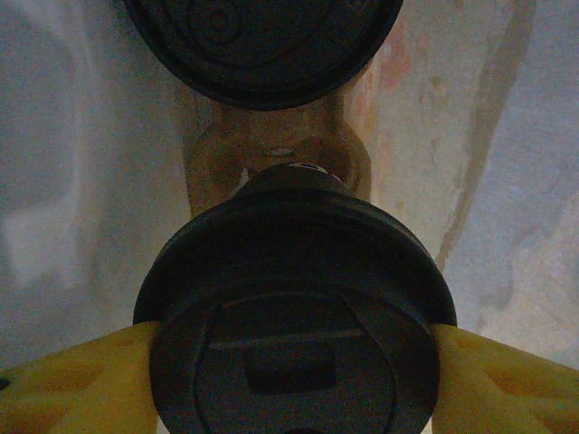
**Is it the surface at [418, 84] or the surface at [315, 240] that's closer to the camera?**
The surface at [315, 240]

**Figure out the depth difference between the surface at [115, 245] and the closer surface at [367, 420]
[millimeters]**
42 millimetres

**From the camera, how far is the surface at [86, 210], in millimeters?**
106 millimetres

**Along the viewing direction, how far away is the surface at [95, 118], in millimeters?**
108 millimetres

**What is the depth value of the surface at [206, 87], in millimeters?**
114 millimetres

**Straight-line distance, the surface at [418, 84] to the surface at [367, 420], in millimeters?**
126 millimetres

